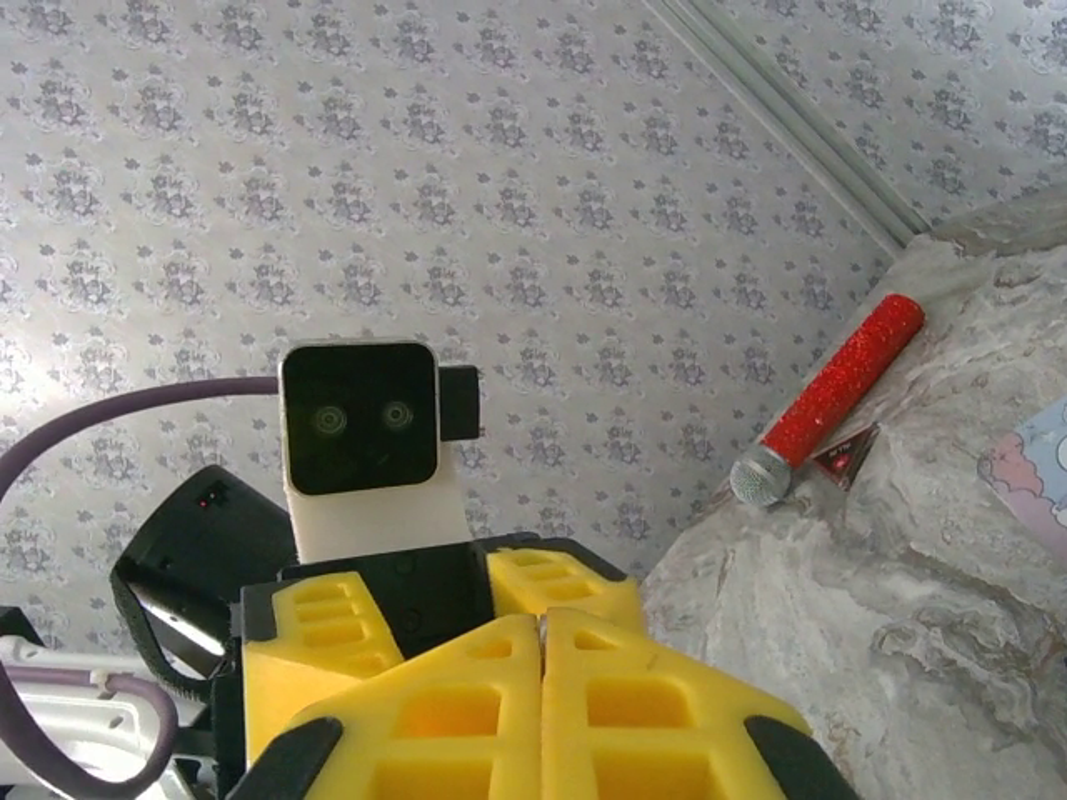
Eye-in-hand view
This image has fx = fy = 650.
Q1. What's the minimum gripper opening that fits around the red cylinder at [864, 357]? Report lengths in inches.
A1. 1.6 in

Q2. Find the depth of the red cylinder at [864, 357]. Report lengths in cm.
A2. 57.2 cm

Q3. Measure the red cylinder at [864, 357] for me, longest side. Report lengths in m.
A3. 0.186 m

